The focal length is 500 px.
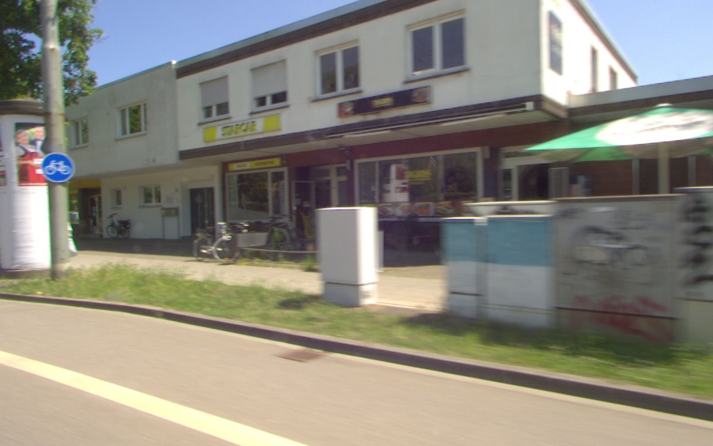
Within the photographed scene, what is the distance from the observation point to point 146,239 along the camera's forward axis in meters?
22.6

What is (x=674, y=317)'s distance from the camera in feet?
15.2

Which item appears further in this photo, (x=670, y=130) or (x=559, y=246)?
(x=670, y=130)

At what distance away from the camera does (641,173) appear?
41.6ft

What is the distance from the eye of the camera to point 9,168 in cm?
1188

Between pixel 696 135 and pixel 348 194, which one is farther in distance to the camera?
pixel 348 194

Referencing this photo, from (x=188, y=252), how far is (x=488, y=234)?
42.0ft

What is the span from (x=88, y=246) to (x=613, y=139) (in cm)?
1916

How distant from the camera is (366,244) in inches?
288

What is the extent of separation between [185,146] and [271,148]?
4.06 m

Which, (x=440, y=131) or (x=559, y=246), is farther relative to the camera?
(x=440, y=131)

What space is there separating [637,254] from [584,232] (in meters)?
0.53

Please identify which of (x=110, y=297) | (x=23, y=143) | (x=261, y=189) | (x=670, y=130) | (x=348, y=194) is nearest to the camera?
(x=670, y=130)

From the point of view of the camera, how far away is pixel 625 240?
4.83 m

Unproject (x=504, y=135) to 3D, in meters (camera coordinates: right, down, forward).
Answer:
(4.09, -2.31, 13.67)

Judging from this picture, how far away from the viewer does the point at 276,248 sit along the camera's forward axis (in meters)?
15.0

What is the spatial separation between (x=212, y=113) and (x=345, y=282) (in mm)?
13631

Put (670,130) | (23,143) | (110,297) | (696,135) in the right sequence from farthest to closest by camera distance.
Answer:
(23,143) → (110,297) → (670,130) → (696,135)

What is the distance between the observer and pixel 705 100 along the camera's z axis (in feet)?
35.8

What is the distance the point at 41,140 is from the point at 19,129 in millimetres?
504

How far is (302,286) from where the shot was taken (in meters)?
8.78

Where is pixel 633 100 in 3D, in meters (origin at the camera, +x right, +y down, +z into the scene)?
(6.61, -2.81, 11.77)

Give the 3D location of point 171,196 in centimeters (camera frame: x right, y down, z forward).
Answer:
(-857, -118, 2323)
